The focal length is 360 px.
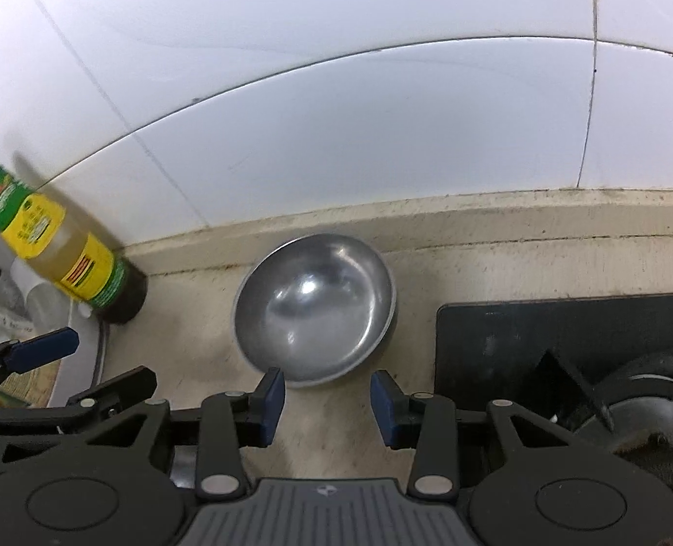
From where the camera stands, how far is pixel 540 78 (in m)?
0.171

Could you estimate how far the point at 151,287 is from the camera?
14.94 inches

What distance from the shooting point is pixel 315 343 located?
9.89 inches

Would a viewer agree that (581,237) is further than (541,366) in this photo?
Yes

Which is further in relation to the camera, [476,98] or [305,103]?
[305,103]

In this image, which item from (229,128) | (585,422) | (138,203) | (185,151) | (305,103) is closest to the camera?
(585,422)

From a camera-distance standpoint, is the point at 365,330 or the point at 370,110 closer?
the point at 370,110

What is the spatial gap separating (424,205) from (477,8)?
0.154 m

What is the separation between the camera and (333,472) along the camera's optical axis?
0.218m

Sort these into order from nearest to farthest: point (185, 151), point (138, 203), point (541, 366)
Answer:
1. point (541, 366)
2. point (185, 151)
3. point (138, 203)

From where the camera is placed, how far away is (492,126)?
20.8 cm

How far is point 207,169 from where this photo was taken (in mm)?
271

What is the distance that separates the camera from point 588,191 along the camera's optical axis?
229mm

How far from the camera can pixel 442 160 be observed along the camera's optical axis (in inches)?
9.41

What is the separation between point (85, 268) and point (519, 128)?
38.7 cm

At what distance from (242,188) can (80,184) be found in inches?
7.00

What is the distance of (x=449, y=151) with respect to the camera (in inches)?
9.14

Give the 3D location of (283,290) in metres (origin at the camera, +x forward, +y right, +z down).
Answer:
(0.270, -0.040, 0.013)

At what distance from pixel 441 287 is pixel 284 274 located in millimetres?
120

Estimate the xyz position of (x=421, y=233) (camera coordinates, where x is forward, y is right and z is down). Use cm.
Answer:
(28.4, 6.7, -3.2)

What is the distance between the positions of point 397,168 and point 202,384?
23.5 centimetres

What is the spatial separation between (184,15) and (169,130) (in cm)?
9.6

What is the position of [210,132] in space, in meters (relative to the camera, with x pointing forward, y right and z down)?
(0.239, -0.090, -0.103)
